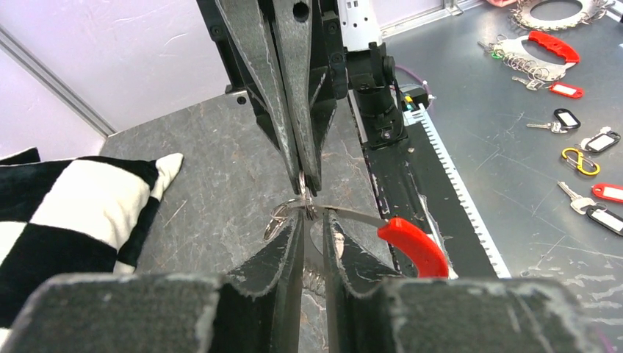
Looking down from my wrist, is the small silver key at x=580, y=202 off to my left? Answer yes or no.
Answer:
no
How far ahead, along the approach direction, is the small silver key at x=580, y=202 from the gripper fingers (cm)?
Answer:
14.8
